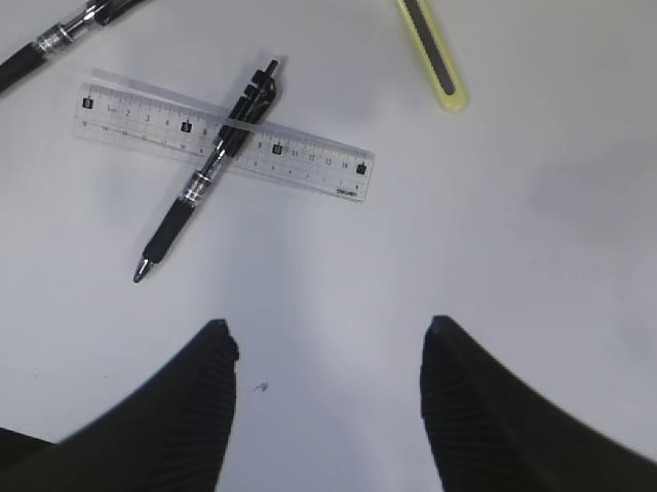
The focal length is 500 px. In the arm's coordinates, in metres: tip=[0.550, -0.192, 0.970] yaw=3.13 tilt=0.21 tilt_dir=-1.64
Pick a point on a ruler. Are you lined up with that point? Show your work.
Ruler: pixel (115, 117)
Going straight down, the gripper lands at: (316, 205)
Error right in the picture ~ -0.107 m
Error up in the picture ~ 0.050 m
Picture right, in the arm's axes = (cos(yaw), sin(yaw)) = (cos(3.13), sin(3.13)) = (-1.000, 0.012)
Picture up, in the arm's axes = (-sin(yaw), cos(yaw)) = (-0.012, -1.000)
Move = error right * picture right + error up * picture up = -0.107 * (-1.000, 0.012) + 0.050 * (-0.012, -1.000) = (0.106, -0.051) m
Target = tip + move = (0.550, -0.192) + (0.106, -0.051) = (0.656, -0.243) m
Length of the move = sqrt(0.106**2 + (-0.051)**2) = 0.118 m
Lined up (within 0.02 m)? 0.118 >= 0.02, so no
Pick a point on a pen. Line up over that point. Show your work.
Pen: pixel (28, 62)
Going straight down, the gripper lands at: (316, 205)
Error right in the picture ~ -0.153 m
Error up in the picture ~ 0.079 m
Picture right, in the arm's axes = (cos(yaw), sin(yaw)) = (cos(3.13), sin(3.13)) = (-1.000, 0.012)
Picture up, in the arm's axes = (-sin(yaw), cos(yaw)) = (-0.012, -1.000)
Move = error right * picture right + error up * picture up = -0.153 * (-1.000, 0.012) + 0.079 * (-0.012, -1.000) = (0.152, -0.081) m
Target = tip + move = (0.550, -0.192) + (0.152, -0.081) = (0.702, -0.273) m
Length of the move = sqrt(0.152**2 + (-0.081)**2) = 0.172 m
Lined up already (within 0.02 m)? 0.172 >= 0.02, so no
